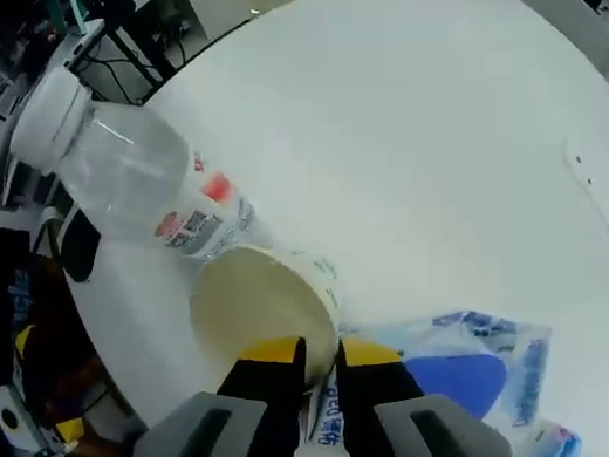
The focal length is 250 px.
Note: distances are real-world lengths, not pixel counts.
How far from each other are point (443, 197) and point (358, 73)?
15.5 centimetres

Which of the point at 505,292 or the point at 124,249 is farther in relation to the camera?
the point at 124,249

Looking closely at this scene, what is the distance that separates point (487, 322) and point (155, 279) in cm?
29.4

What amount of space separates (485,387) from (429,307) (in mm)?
92

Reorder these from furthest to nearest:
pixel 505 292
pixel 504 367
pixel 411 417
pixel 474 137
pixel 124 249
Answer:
pixel 124 249 > pixel 474 137 > pixel 505 292 > pixel 504 367 > pixel 411 417

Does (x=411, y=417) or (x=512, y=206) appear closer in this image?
(x=411, y=417)

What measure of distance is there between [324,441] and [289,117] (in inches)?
10.95

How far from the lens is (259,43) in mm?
252

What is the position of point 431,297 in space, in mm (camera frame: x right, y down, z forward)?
(97, 53, 167)

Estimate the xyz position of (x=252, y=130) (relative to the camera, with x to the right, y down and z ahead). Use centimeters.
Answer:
(-5.0, -9.3, 22.0)

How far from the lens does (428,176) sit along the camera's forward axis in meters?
0.188

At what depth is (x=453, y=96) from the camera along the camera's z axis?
0.660ft

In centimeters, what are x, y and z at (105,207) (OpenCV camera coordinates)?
(-7.9, -0.8, 7.5)

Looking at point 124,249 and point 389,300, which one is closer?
point 389,300

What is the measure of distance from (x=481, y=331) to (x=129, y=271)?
330mm

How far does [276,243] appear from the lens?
19.3 cm

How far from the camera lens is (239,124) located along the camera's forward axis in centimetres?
22.3

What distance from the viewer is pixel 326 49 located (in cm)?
23.4

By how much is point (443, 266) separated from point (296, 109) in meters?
0.191

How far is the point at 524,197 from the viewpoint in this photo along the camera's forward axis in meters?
0.170

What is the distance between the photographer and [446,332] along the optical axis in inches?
5.95

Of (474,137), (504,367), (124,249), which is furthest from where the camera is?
(124,249)

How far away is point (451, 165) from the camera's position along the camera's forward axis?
0.187 m
